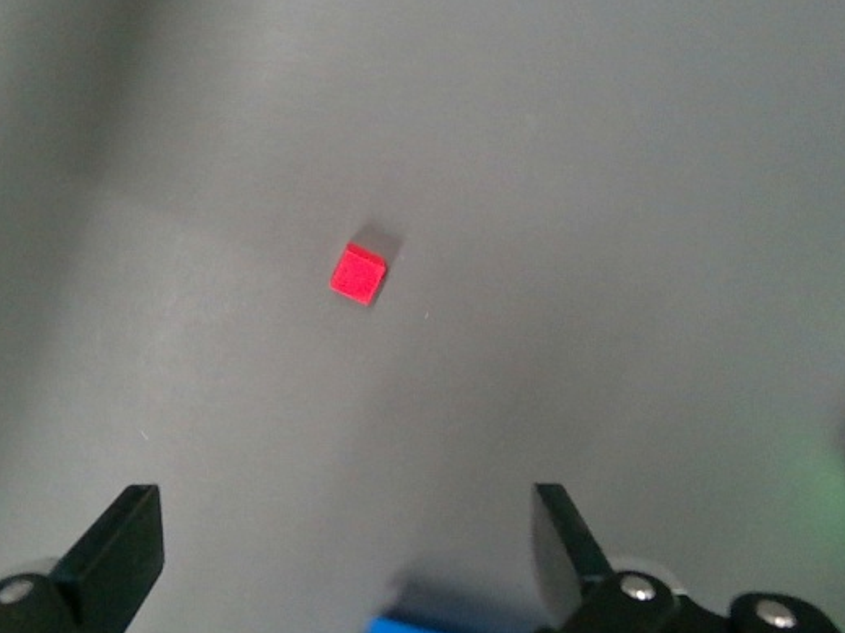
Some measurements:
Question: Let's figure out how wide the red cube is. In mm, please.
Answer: 40 mm

